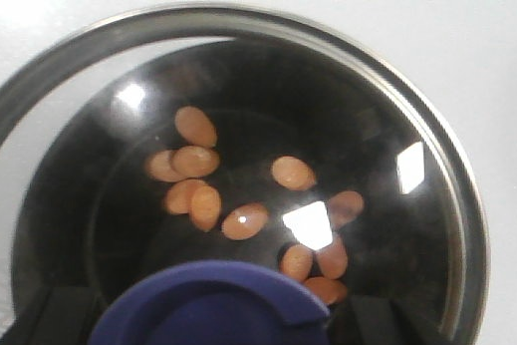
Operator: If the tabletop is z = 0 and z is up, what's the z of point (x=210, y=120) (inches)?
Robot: about 0.6 inches
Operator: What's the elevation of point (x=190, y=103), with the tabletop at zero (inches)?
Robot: about 0.8 inches
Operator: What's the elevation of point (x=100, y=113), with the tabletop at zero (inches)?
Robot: about 1.1 inches
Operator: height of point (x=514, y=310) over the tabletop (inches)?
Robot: about 0.0 inches
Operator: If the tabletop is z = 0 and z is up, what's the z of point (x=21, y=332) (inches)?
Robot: about 6.9 inches
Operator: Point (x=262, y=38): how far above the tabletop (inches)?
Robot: about 3.1 inches
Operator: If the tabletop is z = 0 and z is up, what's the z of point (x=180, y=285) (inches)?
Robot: about 6.6 inches
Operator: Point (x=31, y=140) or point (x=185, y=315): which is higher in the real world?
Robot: point (x=185, y=315)
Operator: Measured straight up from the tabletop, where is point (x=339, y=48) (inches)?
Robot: about 3.4 inches
